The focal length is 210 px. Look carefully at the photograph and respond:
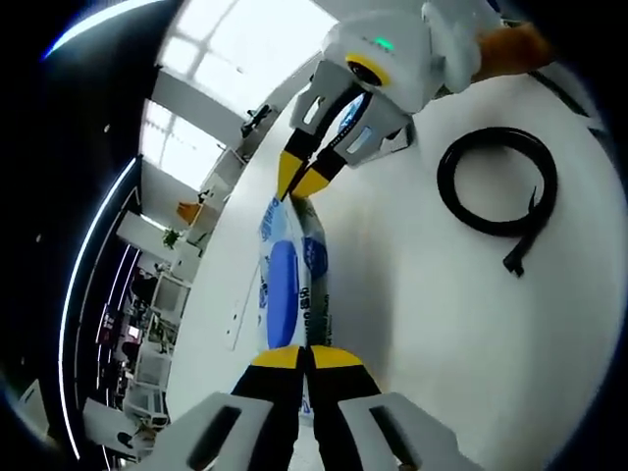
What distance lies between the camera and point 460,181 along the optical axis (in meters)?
0.153

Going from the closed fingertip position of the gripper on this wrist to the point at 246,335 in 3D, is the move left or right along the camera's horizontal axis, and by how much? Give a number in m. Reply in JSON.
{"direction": "left", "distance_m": 0.099}

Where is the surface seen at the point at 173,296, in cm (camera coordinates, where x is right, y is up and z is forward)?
(-158.8, -54.7, 201.1)

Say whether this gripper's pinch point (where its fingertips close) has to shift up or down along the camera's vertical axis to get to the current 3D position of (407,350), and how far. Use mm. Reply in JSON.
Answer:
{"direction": "down", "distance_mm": 27}

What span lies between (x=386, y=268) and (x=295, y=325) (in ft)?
0.333

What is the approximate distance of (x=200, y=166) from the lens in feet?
11.368

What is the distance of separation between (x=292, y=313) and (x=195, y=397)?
47.8cm

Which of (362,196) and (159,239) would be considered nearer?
(362,196)

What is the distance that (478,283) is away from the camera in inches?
4.49

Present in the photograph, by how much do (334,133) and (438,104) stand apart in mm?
246

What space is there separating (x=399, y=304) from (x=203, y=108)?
10.833 ft

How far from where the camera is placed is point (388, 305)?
16.7 centimetres

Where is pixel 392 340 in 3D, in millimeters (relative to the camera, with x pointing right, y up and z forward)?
(67, -74, 148)

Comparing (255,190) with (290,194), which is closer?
(290,194)

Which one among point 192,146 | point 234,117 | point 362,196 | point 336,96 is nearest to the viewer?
point 336,96

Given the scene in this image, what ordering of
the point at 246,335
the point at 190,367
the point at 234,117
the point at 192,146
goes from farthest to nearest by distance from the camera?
the point at 192,146
the point at 234,117
the point at 190,367
the point at 246,335

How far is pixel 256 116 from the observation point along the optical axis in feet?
6.181

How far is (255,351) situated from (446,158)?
1.128 ft

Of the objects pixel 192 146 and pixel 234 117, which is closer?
pixel 234 117

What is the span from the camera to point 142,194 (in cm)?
454.3

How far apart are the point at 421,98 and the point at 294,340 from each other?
0.170m

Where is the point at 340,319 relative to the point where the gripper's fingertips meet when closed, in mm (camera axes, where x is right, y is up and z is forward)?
(34, -18, 72)

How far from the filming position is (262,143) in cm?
111.3

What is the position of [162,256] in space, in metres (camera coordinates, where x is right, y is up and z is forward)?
(-3.919, -0.178, 4.553)

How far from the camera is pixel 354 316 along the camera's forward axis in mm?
186

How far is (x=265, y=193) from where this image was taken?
21.72 inches

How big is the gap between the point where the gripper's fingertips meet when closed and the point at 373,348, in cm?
7.3
